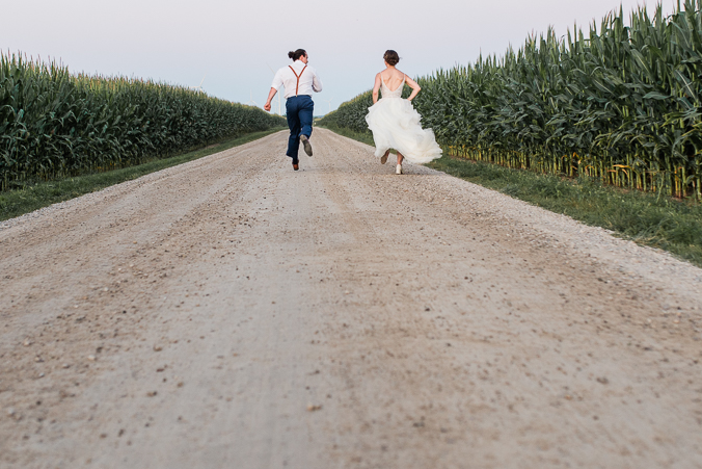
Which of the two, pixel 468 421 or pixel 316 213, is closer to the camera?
pixel 468 421

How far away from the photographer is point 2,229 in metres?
8.41

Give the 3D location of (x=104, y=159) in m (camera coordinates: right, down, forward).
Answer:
(-8.44, -2.56, 22.26)

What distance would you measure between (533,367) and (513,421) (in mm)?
585

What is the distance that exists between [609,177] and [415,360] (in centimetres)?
1014

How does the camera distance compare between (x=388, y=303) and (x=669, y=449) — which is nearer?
(x=669, y=449)

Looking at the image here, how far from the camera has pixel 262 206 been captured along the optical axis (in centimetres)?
893

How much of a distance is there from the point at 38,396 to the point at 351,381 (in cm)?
144

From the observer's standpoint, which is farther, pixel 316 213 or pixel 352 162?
pixel 352 162

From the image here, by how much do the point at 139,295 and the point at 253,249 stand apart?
161 cm

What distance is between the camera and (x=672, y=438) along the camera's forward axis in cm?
257

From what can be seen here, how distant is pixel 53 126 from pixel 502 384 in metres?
16.6

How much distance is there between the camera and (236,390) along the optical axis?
3015 mm

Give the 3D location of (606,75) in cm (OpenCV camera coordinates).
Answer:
(413, -258, 1084)

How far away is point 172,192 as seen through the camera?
11.4 m

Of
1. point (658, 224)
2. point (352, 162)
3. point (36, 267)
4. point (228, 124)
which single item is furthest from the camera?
point (228, 124)

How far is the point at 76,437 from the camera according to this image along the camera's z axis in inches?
103

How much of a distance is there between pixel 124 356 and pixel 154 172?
625 inches

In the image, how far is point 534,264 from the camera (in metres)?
5.37

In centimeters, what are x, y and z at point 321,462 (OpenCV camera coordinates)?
(-11, 82, 241)

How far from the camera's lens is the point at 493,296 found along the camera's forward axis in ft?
14.5

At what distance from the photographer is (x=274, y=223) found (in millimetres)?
7492

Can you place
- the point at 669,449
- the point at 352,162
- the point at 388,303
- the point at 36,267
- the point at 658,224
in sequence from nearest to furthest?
the point at 669,449, the point at 388,303, the point at 36,267, the point at 658,224, the point at 352,162
